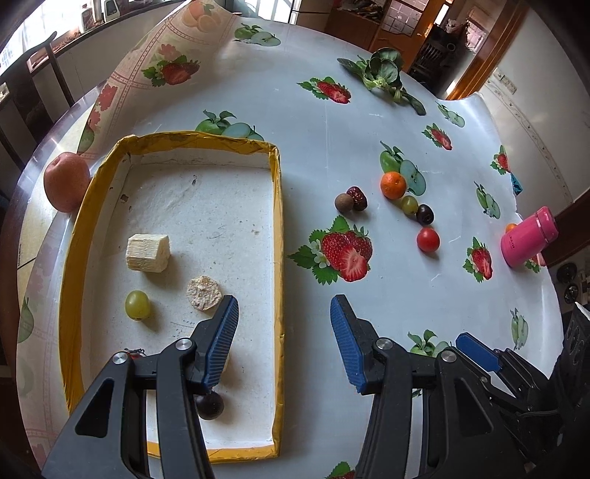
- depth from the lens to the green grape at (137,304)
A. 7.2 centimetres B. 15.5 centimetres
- B
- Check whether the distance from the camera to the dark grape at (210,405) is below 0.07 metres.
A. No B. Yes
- A
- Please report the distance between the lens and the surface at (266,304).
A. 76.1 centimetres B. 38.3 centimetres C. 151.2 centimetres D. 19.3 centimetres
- D
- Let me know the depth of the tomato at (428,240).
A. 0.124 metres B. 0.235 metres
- B
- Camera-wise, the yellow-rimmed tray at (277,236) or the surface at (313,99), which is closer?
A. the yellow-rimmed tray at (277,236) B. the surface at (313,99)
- A
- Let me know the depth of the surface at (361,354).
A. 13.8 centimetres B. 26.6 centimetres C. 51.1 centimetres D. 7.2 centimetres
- D
